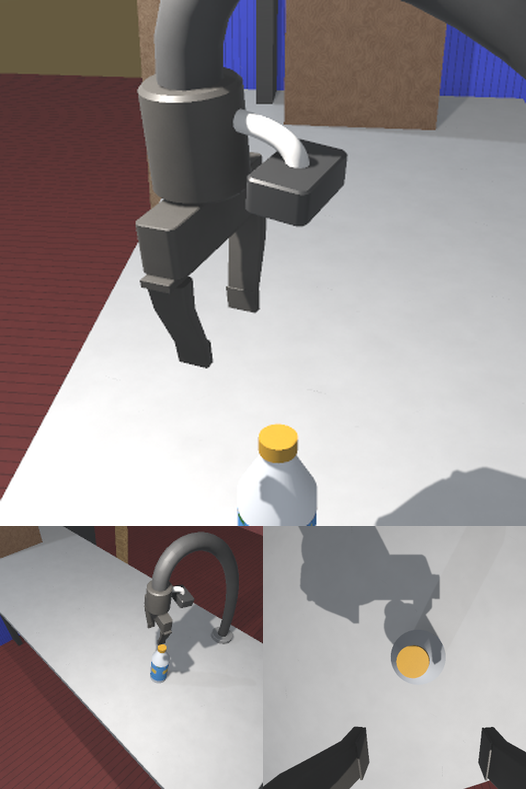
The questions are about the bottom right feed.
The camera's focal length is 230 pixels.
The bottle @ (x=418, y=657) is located 10.1 centimetres from the end effector's fingertips.
